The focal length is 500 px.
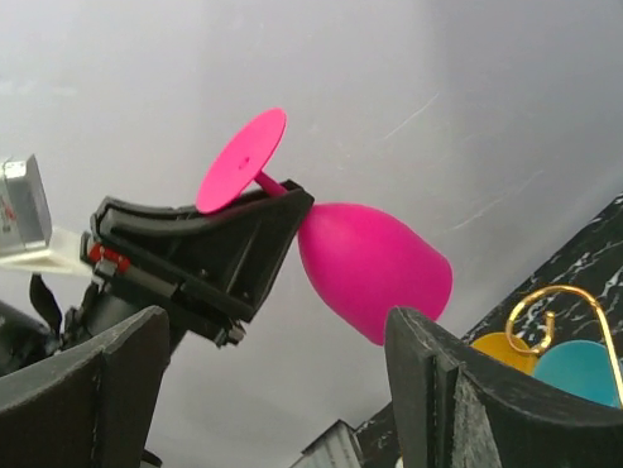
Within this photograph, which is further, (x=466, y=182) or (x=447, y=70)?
(x=466, y=182)

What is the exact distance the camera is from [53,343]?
27.7cm

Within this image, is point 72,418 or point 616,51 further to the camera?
point 616,51

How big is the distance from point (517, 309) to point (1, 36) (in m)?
0.76

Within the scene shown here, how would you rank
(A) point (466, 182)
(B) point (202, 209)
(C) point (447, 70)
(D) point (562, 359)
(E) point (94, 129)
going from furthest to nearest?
(A) point (466, 182) → (C) point (447, 70) → (E) point (94, 129) → (D) point (562, 359) → (B) point (202, 209)

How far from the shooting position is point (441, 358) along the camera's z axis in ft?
0.32

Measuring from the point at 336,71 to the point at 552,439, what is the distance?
653 mm

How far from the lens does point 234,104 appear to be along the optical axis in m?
0.65

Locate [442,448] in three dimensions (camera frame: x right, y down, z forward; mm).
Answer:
(25, 40, 92)

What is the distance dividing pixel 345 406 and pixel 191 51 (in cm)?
61.1

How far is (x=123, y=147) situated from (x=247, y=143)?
413 mm

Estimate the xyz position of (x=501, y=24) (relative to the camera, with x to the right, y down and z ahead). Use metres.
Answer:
(0.255, -0.281, 0.683)

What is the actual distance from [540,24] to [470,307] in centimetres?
43.3

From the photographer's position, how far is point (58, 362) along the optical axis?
94mm

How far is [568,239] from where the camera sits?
2.602ft

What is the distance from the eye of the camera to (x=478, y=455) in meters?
0.08

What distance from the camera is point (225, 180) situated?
0.29 m

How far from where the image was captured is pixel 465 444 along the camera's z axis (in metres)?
0.08

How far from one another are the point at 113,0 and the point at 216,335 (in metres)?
0.49

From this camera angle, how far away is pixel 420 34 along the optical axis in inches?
26.25

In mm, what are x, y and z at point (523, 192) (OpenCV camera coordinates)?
(329, -63, 778)

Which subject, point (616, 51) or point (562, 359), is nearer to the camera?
point (562, 359)

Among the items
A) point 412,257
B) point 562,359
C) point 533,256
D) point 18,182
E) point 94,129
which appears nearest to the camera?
point 18,182
